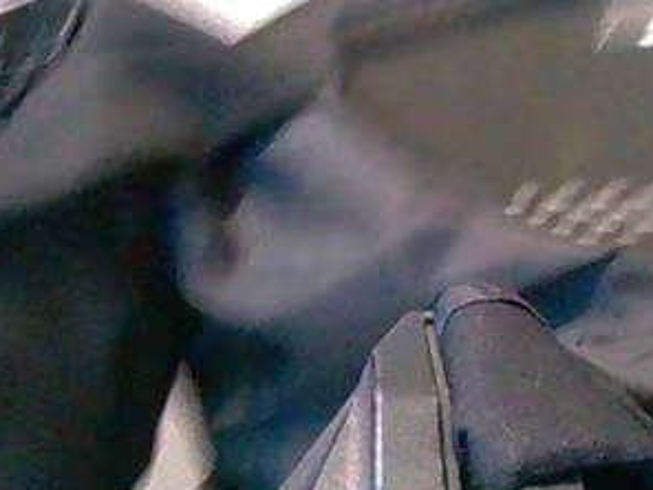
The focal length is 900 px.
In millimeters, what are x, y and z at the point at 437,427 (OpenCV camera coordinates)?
(10, 15, 77)

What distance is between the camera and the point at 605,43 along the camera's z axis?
42.3cm

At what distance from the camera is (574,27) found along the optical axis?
1.411 ft

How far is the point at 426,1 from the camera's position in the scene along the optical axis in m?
0.48

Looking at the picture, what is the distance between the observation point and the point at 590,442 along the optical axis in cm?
7.0

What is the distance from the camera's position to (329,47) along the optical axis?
516 mm

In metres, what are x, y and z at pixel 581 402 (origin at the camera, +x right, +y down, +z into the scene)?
(0.021, 0.013, 0.075)

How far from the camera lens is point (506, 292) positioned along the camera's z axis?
0.326ft

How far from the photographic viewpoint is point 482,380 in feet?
0.26

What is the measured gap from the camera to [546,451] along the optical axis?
70 mm

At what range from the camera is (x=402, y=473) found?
7.2 cm

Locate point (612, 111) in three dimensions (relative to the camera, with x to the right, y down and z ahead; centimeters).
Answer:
(13.9, -6.5, 42.9)
